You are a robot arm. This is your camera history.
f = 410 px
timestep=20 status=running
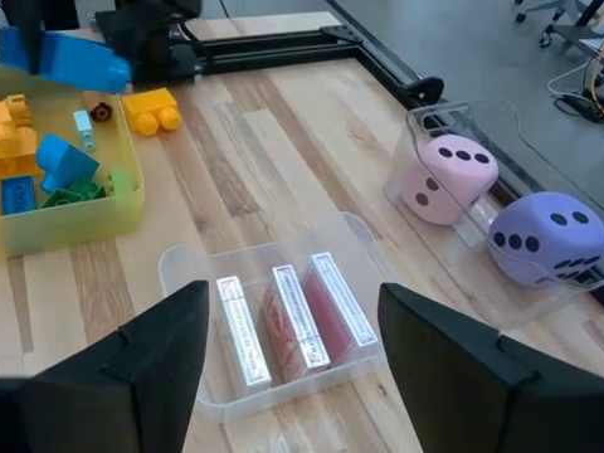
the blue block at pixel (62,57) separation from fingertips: 28.7 cm.
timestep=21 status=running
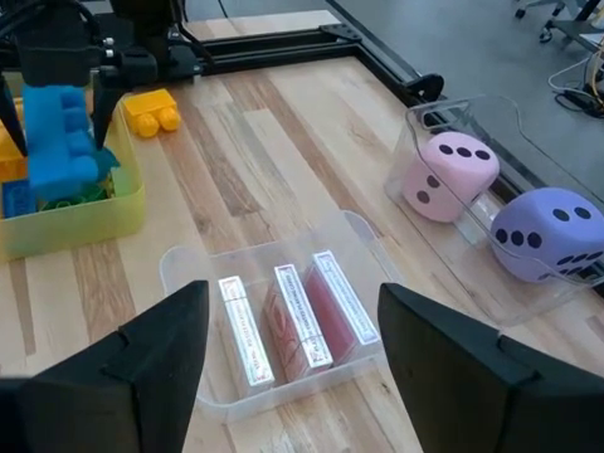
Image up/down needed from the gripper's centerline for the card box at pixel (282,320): Down.
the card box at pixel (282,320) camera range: 35.1 cm.
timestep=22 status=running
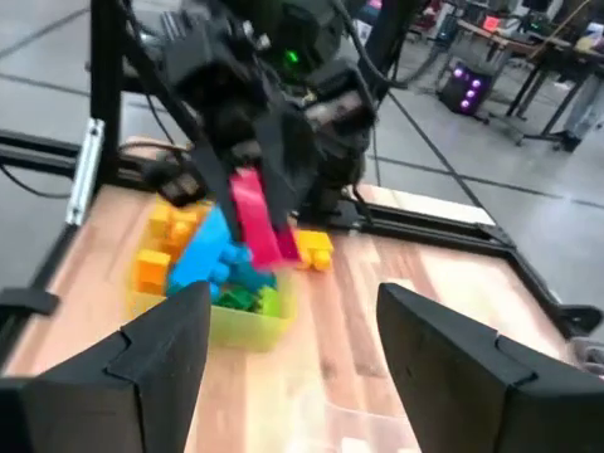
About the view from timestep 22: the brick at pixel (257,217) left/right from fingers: 1.0 cm to the left.
